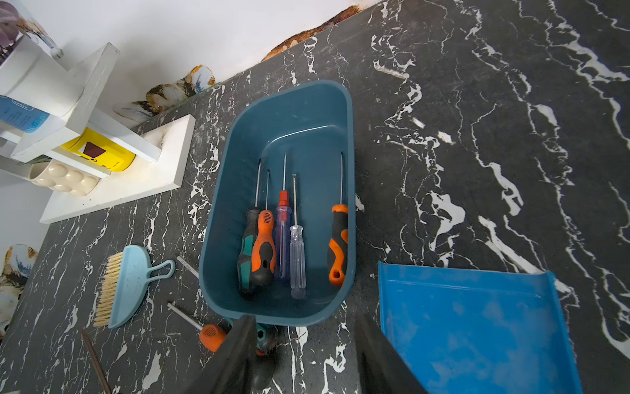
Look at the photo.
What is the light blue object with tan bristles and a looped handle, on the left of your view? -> A small hand brush
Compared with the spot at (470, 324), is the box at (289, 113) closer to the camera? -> no
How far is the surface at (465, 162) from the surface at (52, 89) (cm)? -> 48.2
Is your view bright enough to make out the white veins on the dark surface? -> Yes, clearly visible
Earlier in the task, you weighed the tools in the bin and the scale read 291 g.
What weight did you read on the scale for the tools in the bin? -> The scale read 291 g.
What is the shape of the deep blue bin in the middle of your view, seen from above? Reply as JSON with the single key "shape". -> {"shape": "rounded rectangle"}
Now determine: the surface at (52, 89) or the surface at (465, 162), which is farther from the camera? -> surface at (52, 89)
